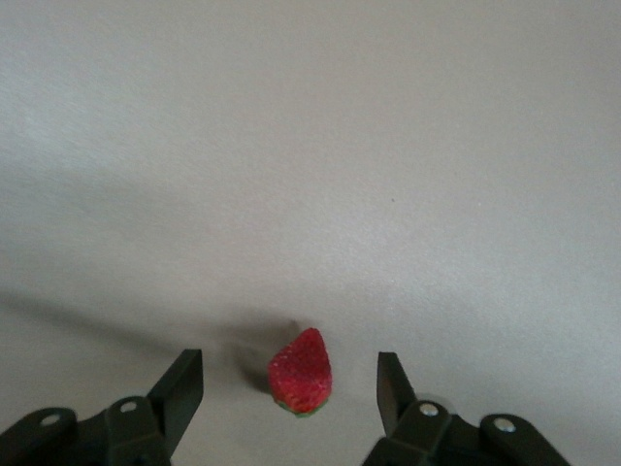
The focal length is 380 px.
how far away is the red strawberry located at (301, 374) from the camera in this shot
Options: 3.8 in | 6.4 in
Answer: 6.4 in
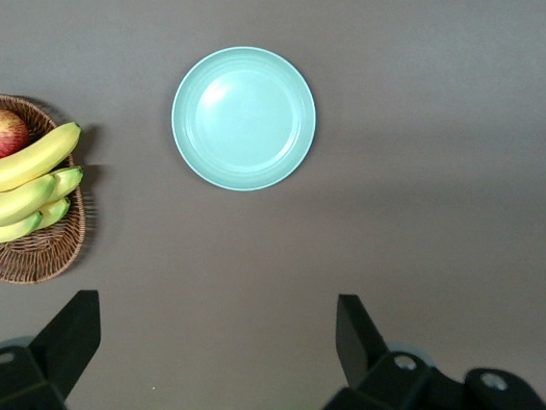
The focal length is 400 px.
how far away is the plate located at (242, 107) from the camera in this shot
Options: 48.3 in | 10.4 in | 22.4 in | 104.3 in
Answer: 22.4 in
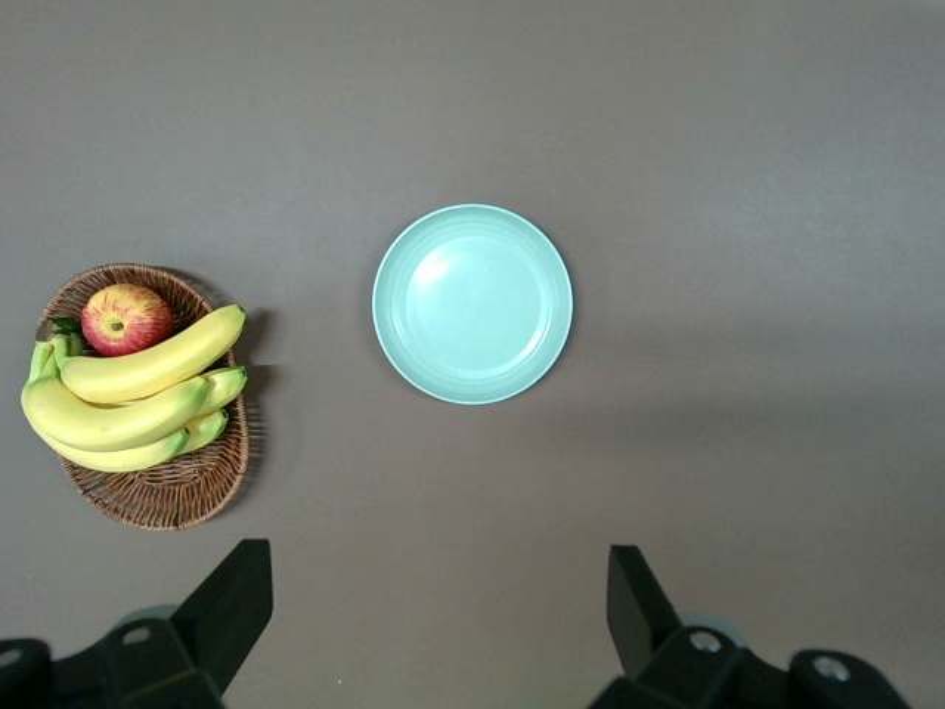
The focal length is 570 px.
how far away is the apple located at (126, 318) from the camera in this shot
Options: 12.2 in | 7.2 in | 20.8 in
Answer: 20.8 in
